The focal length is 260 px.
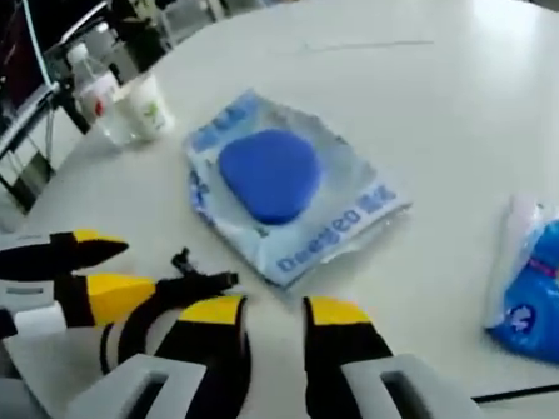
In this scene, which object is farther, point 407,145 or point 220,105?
point 220,105

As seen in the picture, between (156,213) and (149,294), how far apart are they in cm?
10.6

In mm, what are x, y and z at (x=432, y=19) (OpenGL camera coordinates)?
(323, 378, -372)

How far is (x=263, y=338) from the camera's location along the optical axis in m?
0.144

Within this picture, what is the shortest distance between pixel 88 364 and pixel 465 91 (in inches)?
17.82

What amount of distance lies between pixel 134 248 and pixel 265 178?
137 mm

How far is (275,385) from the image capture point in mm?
124

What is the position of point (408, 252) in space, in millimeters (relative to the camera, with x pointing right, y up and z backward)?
(79, -28, -149)

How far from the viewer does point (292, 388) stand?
121 millimetres

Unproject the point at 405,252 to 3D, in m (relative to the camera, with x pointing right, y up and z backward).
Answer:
(0.078, -0.028, -0.150)

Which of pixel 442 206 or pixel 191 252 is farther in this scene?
pixel 191 252

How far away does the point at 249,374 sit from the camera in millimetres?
131

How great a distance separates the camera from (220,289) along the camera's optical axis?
0.534 feet

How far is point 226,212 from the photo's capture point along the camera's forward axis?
20.5cm

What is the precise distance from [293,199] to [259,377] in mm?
119

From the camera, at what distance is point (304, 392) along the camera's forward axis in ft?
0.387

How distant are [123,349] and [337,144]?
231 mm

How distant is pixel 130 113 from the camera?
283mm

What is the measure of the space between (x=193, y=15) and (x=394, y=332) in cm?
322.1

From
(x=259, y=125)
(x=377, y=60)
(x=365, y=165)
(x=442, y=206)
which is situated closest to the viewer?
(x=442, y=206)

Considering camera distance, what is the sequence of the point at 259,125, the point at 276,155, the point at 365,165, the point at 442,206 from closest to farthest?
the point at 442,206 → the point at 365,165 → the point at 276,155 → the point at 259,125

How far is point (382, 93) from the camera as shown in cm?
25.3

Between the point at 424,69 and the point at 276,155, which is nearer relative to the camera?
the point at 276,155
